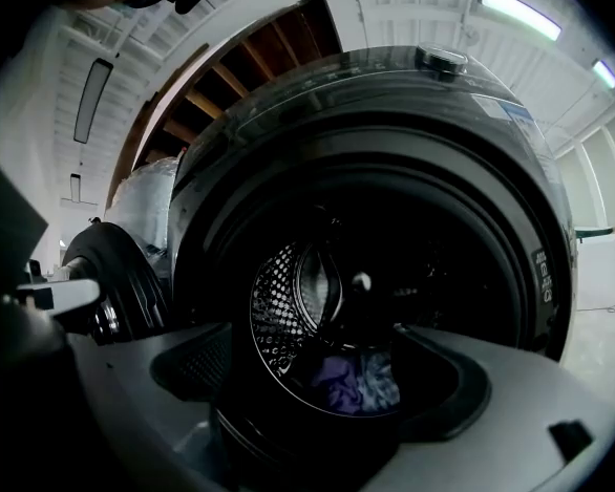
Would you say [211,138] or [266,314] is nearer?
[211,138]

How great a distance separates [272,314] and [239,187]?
1.357 feet

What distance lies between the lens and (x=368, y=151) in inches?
4.60

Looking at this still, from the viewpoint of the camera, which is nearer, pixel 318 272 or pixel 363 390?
pixel 363 390

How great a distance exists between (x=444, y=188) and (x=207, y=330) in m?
0.176

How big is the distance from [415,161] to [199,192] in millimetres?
245

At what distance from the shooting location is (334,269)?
59.8 centimetres

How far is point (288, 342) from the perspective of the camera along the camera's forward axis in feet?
1.498

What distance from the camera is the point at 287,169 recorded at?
144mm

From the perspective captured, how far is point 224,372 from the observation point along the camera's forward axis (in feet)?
0.196

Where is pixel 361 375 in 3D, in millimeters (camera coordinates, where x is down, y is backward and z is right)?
(238, -234, 99)

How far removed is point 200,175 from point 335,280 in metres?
0.533

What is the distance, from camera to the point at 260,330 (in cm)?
39.4

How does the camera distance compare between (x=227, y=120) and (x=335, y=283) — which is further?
(x=335, y=283)

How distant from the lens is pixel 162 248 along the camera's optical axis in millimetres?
448

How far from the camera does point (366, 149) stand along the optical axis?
4.61 inches

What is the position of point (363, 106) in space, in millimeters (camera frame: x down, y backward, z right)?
(-123, -110, 49)
